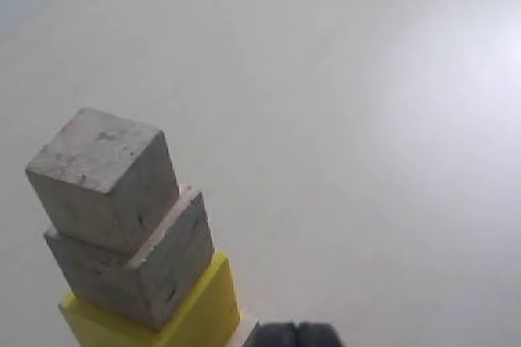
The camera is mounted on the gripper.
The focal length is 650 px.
**For a two-finger grasp, how wide is the small greyish-beige cube at x=105, y=184? Measure in cm.**
5.3

**Quick one: depth of the small greyish-beige cube at x=105, y=184? Measure in cm.**
24.1

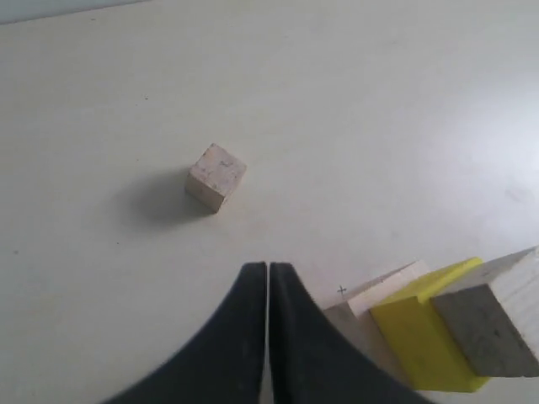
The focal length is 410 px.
**Quick one: depth of the small greyish-beige cube at x=216, y=174? Measure in cm.**
35.9

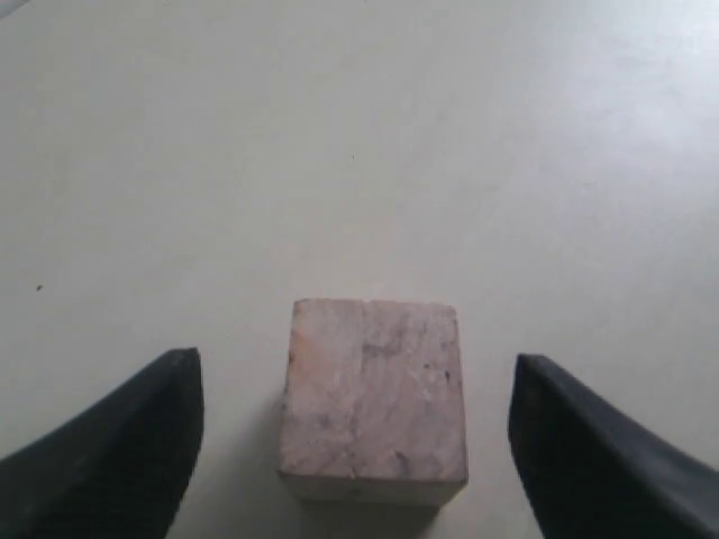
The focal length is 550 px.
**Quick one: depth of the small greyish-beige cube? Measure in cm.**
11.7

